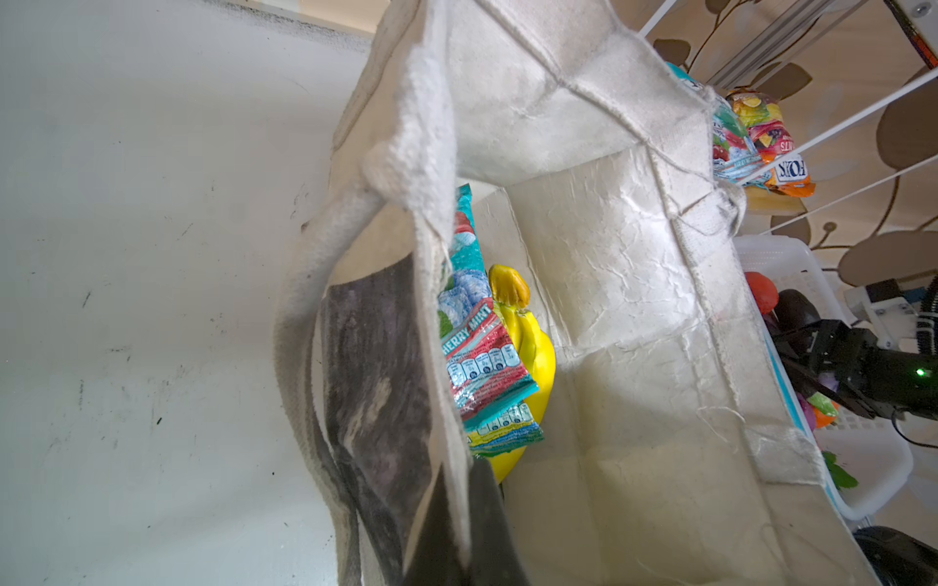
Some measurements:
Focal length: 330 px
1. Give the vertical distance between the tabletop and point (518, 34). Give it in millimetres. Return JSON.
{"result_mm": 263}
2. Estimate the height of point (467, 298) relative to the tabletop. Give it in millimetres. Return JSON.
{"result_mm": 185}
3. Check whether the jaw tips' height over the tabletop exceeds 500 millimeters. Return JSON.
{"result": false}
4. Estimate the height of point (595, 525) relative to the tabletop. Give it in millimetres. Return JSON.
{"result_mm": 96}
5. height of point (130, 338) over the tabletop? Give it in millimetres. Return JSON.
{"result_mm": 0}
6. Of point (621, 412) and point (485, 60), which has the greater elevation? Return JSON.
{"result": "point (485, 60)"}
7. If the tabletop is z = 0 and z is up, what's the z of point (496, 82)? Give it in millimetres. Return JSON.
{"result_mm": 239}
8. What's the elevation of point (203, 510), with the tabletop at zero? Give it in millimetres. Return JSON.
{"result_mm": 0}
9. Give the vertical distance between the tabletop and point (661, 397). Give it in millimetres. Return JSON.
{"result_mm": 159}
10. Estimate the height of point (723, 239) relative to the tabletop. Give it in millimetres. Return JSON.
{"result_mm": 230}
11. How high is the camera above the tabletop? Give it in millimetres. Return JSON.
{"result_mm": 337}
